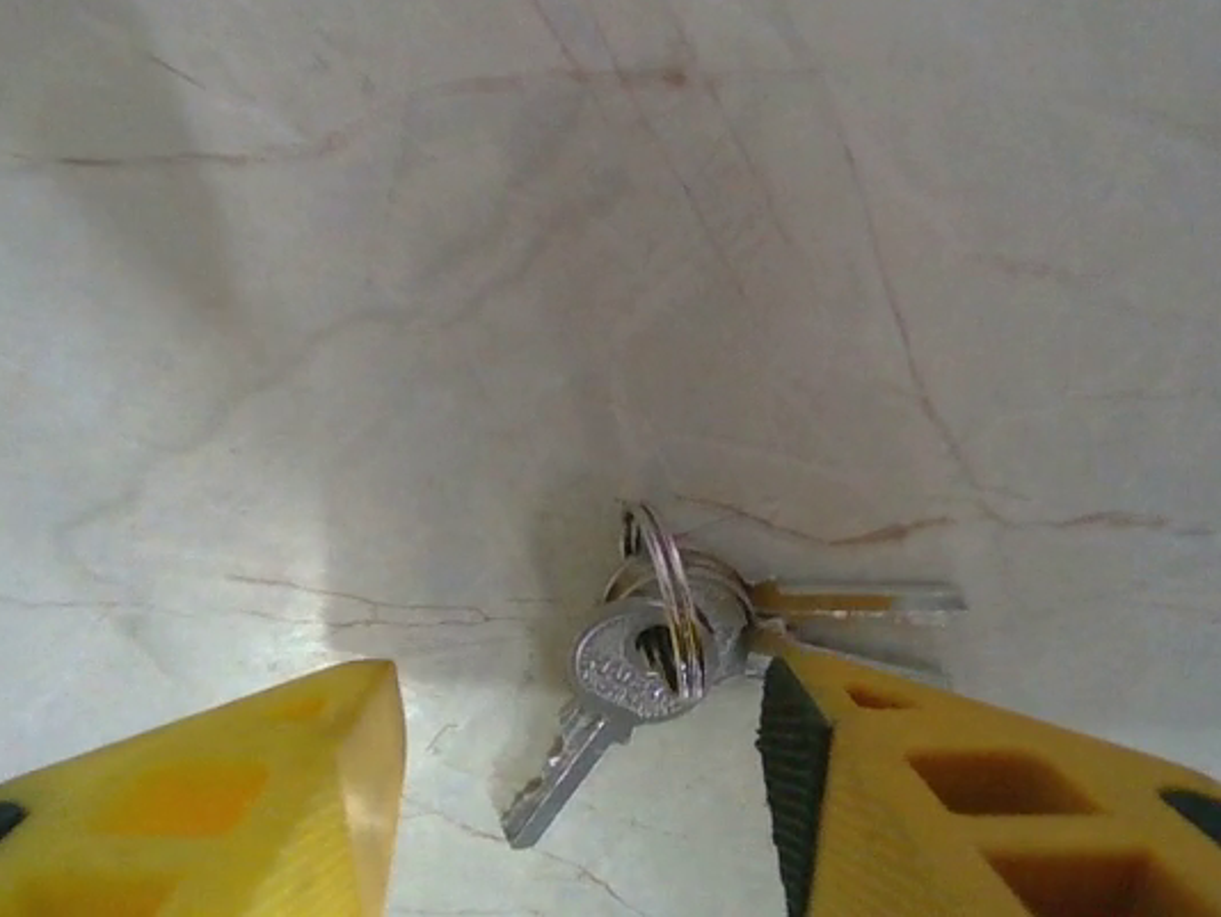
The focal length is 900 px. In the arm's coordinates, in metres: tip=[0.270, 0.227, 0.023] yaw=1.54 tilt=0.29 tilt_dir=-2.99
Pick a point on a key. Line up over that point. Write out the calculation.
Key: pixel (655, 648)
Where the gripper would land: (588, 659)
Gap right in the image ≈ 0.007 m
Gap up in the image ≈ 0.002 m
Image right, in the arm's axes = (cos(yaw), sin(yaw)) = (cos(1.54), sin(1.54)) = (0.031, 1.000)
Image up, in the arm's axes = (-sin(yaw), cos(yaw)) = (-1.000, 0.031)
Move = gap right × image right + gap up × image up = 0.007 × (0.031, 1.000) + 0.002 × (-1.000, 0.031) = (-0.002, 0.007) m
Target = tip + move = (0.270, 0.227) + (-0.002, 0.007) = (0.268, 0.234) m
Distance to move = √((-0.002)² + 0.007²) = 0.007 m
Lined up before the move (within 0.02 m)? 0.007 < 0.02, so yes
